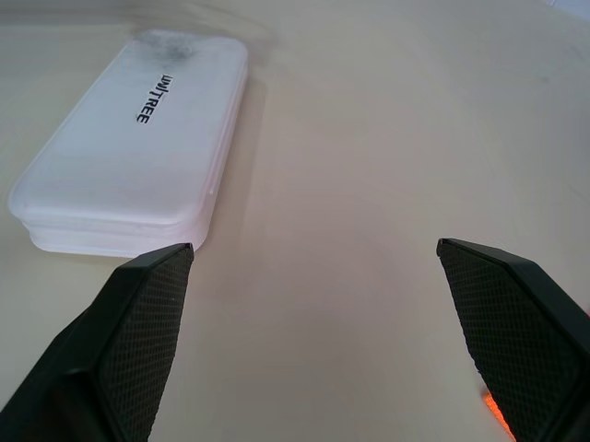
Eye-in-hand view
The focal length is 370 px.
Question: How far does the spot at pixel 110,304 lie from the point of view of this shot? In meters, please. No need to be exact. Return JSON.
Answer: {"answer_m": 0.06}

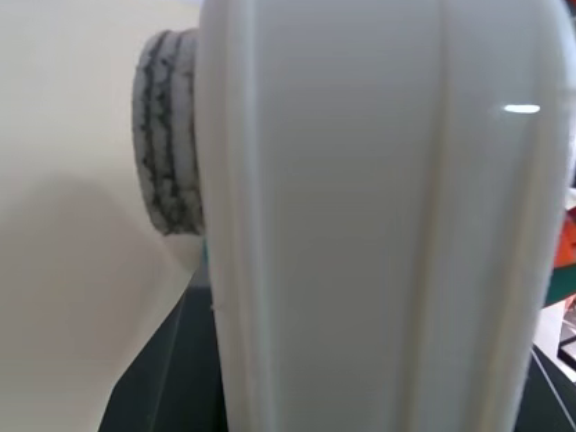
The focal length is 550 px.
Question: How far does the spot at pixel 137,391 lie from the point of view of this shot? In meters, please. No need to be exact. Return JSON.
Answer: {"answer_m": 0.06}

